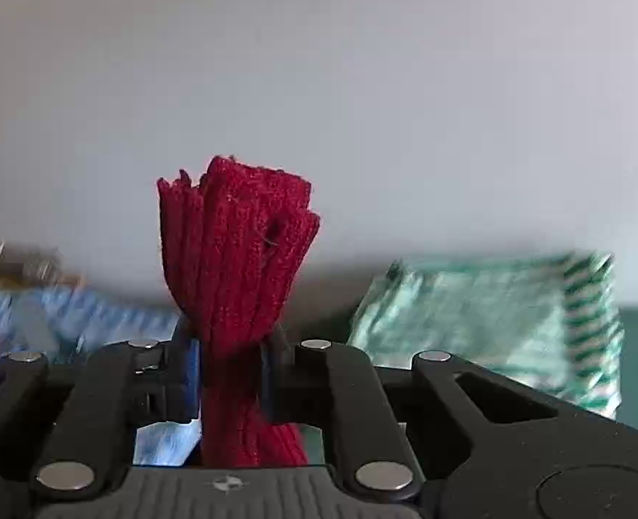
true distance pixel (77, 395) to pixel (113, 152): 66.6 centimeters
pixel (113, 152) depth estimate: 67.1 centimeters
straight-line distance pixel (313, 81) to pixel (476, 349): 30.1 centimeters
sensor-to-pixel (313, 81) distance: 52.2 centimeters
real distance pixel (70, 330) to pixel (65, 65): 36.1 centimeters
farther from camera (pixel (65, 65) vs pixel (240, 306)): pixel (65, 65)
closer: pixel (77, 395) or pixel (70, 330): pixel (77, 395)
depth to pixel (476, 349): 42.2 centimeters
